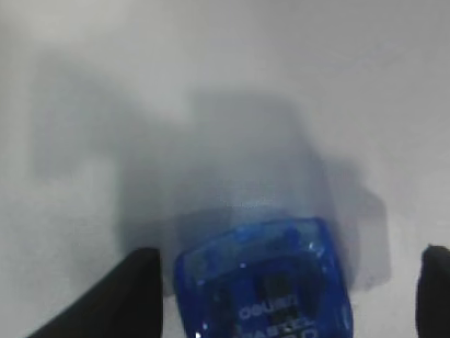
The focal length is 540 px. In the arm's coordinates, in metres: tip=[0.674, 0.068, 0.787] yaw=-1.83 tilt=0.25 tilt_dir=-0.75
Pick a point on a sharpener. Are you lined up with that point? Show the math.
Sharpener: at (263, 320)
Going straight down, the gripper lands at: (290, 285)
Offset right in the image ≈ -0.006 m
Offset up in the image ≈ -0.004 m
Image right, in the arm's axes = (cos(yaw), sin(yaw)) = (cos(-1.83), sin(-1.83)) = (-0.256, -0.967)
Image up, in the arm's axes = (-sin(yaw), cos(yaw)) = (0.967, -0.256)
Move = offset right × image right + offset up × image up = -0.006 × (-0.256, -0.967) + (-0.004) × (0.967, -0.256) = (-0.002, 0.007) m
Target = tip + move = (0.674, 0.068) + (-0.002, 0.007) = (0.672, 0.075) m
Length of the move = √((-0.002)² + 0.007²) = 0.007 m
Lined up (within 0.02 m)? 0.007 < 0.02, so yes
